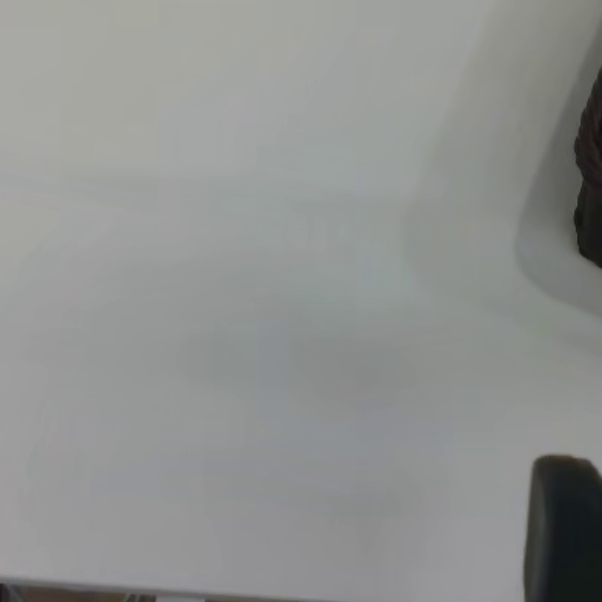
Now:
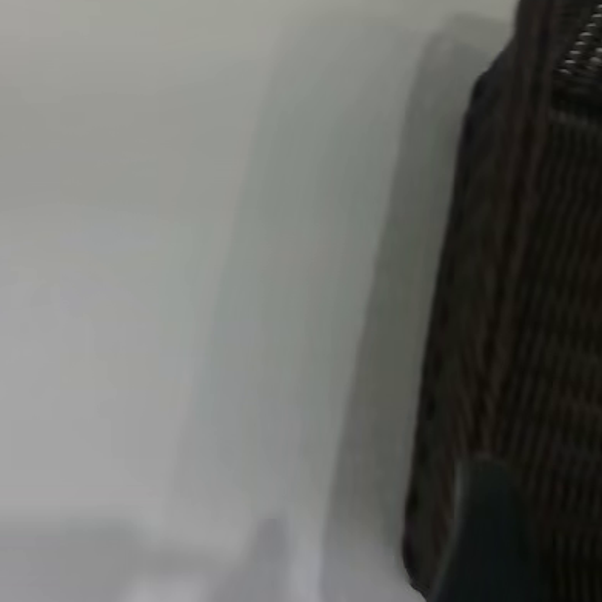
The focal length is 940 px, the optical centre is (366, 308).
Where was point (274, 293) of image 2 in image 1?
[502, 78]
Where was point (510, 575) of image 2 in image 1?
on the gripper
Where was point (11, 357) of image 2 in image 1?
[331, 93]
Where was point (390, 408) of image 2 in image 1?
[577, 154]
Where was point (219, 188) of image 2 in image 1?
[471, 17]
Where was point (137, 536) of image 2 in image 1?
[396, 198]
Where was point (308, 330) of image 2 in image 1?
[523, 101]
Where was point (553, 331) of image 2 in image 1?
out of view
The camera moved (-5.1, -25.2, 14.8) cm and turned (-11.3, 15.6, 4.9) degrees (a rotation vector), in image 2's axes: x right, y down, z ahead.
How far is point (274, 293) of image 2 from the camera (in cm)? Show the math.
In image 1: (502, 78)
Lens distortion: small
Corrected for the turn = (502, 78) rotated by (11.3, -15.6, -4.9) degrees = (214, -133)
Parallax in y = -133 − 293 = -426 px
Pixels from centre = -133 − 308 = -441 px
Depth = (focal length × move down − pixels from centre × move ahead) / parallax = (940 × (-25.2) − (-441) × 14.8) / (-426) = (-23688 − (-6526.8)) / (-426) = -17161.2 / (-426) = 40.3 cm
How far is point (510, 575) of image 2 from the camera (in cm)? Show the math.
In image 1: it moves with the camera, so can't triangulate
Depth ≈ 9.5 cm
